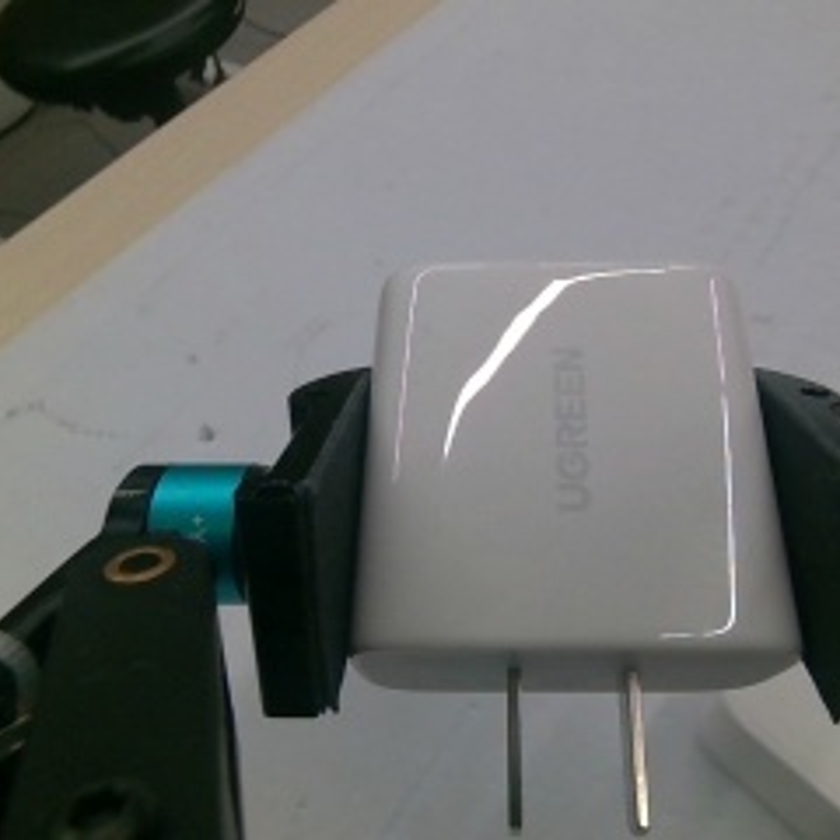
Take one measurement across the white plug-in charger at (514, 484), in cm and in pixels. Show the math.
Physical size ≈ 4.6 cm
Edges: (369, 484), (771, 484)
Apparent size = 771 - 369 = 402 px
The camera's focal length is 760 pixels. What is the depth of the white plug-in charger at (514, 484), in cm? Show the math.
Distance from the camera = focal length * physical size / apparent size = 760 * 4.6 / 402 = 8.7 cm
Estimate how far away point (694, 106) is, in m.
0.305
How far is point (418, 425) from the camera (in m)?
0.093
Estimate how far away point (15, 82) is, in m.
0.883
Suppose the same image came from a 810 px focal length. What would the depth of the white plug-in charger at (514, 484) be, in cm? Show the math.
Distance from the camera = focal length * physical size / apparent size = 810 * 4.6 / 402 = 9.3 cm
